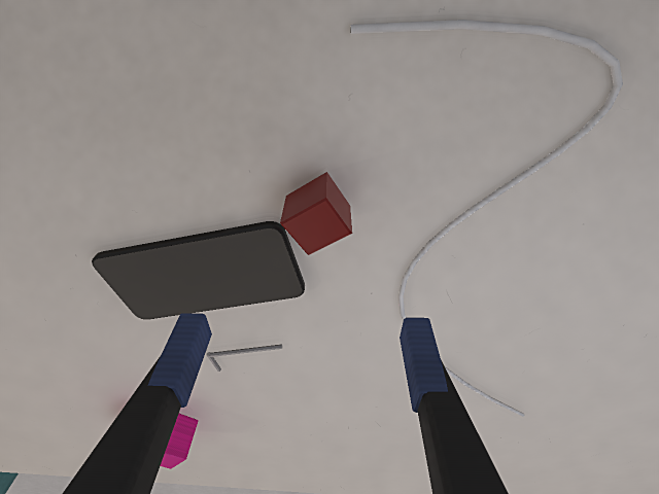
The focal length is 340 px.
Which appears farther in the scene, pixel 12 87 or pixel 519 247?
pixel 519 247

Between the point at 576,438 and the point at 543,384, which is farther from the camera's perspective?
the point at 576,438

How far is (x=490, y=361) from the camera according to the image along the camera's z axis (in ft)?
1.18

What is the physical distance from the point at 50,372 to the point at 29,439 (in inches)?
8.38

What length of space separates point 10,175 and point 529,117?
340 mm

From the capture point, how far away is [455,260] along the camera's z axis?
0.27m

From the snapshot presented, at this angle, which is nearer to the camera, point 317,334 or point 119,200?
point 119,200

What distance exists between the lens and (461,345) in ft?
1.12

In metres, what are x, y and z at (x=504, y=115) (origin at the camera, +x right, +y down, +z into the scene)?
(0.105, -0.079, 0.203)

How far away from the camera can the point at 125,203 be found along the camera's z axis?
0.797ft

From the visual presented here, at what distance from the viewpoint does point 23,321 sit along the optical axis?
1.065 ft

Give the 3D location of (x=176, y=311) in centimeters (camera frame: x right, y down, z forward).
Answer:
(-13.6, 5.7, 30.1)

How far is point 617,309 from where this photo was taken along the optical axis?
307mm

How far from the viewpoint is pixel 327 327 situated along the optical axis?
1.071ft

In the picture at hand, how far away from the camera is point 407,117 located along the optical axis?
8.05 inches

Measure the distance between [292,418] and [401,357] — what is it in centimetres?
18.3

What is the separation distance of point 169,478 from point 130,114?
61.8cm
